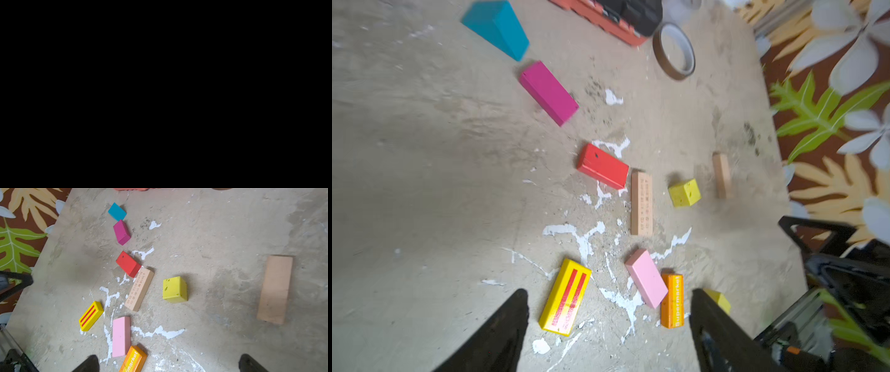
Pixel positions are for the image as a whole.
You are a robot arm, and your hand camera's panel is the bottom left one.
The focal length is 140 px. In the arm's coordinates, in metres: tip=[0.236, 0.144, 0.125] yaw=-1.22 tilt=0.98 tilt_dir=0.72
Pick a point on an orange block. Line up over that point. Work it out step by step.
Orange block: pixel (131, 370)
Where the gripper would land: (207, 356)
Offset right in the image ≈ -0.115 m
Offset up in the image ≈ -0.018 m
Image right, in the arm's axes = (cos(yaw), sin(yaw)) = (cos(-1.22), sin(-1.22)) = (0.344, -0.939)
Image up, in the arm's axes = (-sin(yaw), cos(yaw)) = (0.939, 0.344)
Move = offset right · image right + offset up · image up = -0.115 · (0.344, -0.939) + (-0.018) · (0.939, 0.344) = (-0.056, 0.102) m
New position = tip + move = (0.236, 0.144) + (-0.056, 0.102) = (0.180, 0.246) m
Length of the move = √((-0.056)² + 0.102²) = 0.116 m
Lined up before moving (within 0.02 m)? 0.116 ≥ 0.02, so no
